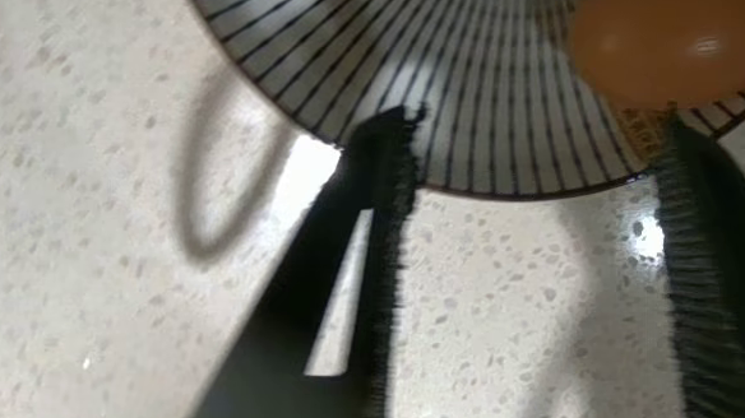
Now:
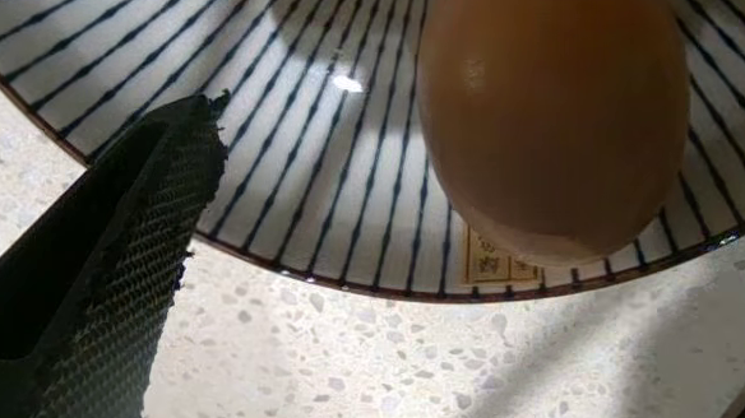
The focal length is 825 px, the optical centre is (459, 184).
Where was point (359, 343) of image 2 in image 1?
[463, 263]
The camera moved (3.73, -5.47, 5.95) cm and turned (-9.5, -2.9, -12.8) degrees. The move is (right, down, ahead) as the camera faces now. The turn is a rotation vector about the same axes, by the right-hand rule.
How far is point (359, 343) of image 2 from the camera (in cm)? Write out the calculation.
In image 1: (463, 263)
Lens distortion: small
Corrected for the turn = (463, 263) rotated by (9.5, 2.9, 12.8) degrees = (502, 131)
Disparity in y = 131 − 343 = -212 px
Pixels from centre = 131 − 184 = -53 px
Depth = (focal length × move down − pixels from centre × move ahead) / disparity = (825 × (-5.47) − (-53) × 5.95) / (-212) = (-4512.75 − (-315.35)) / (-212) = -4197.4 / (-212) = 19.8 cm
